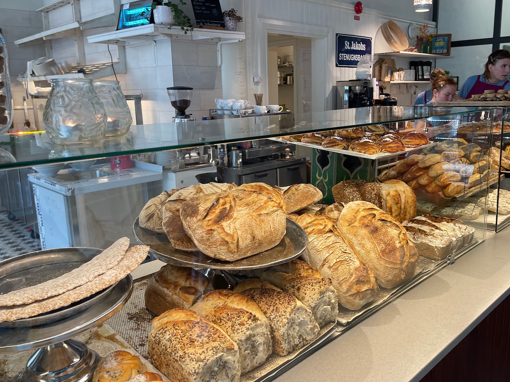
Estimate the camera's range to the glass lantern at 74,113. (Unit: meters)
That's 1.250 meters.
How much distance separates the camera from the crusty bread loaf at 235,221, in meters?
It's about 1.262 meters away.
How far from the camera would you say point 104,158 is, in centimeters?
112.1 centimeters, roughly.
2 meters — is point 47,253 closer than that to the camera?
Yes.
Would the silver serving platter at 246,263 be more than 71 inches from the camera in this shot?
No.
